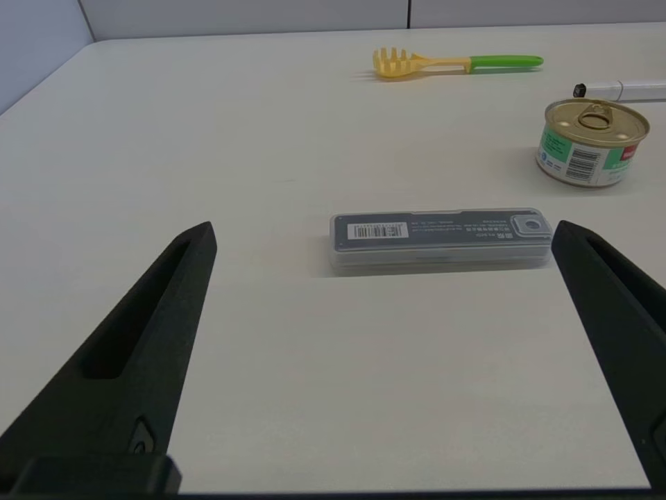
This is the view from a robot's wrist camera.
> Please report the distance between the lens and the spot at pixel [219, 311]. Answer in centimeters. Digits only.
23.4
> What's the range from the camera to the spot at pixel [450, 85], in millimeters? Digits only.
425
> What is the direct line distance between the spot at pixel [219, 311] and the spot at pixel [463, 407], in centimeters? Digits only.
12.8
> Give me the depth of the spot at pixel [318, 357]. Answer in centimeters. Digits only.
21.0
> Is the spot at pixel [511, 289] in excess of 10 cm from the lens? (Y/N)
Y
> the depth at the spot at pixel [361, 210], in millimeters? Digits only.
286
